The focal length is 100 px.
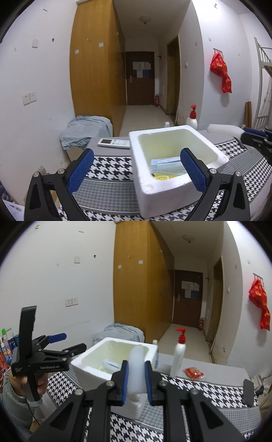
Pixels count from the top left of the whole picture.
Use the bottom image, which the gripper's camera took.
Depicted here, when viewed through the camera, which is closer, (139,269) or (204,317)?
(139,269)

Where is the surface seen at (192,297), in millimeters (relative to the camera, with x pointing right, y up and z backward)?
(1964, 1392, -3095)

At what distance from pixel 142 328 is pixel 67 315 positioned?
3.458ft

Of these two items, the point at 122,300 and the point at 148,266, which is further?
the point at 122,300

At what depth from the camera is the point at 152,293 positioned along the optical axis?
1.518 metres

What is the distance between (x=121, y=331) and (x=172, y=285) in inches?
98.39

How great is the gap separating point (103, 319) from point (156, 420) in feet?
4.936

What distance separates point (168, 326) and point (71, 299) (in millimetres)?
2949

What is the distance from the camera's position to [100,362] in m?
0.299

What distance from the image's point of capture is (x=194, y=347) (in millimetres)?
2134

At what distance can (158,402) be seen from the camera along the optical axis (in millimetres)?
67

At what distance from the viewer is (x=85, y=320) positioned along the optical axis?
1220mm

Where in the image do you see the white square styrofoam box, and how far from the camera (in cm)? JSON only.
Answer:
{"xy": [81, 369], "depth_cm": 19.7}

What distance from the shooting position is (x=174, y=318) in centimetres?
368.8

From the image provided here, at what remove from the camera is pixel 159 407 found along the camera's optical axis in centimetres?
26.4

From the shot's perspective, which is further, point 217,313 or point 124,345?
point 217,313

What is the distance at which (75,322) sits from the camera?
109.0 centimetres

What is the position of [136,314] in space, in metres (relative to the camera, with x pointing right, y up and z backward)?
(-0.001, 0.336, -1.526)
